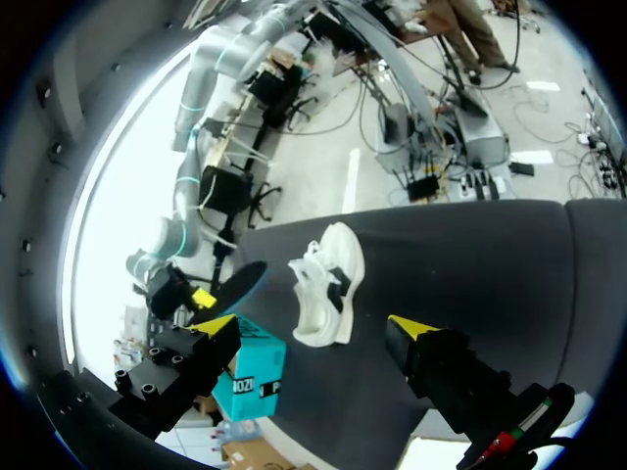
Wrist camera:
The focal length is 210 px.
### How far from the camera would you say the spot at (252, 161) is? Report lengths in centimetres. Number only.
353.2

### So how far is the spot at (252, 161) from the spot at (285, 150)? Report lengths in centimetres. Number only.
113.7

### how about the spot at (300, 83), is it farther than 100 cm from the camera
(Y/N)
Y

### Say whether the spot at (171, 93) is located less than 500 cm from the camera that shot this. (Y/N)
Y

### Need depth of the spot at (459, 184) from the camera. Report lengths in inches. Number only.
34.5

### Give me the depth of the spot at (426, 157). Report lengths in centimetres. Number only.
102.2

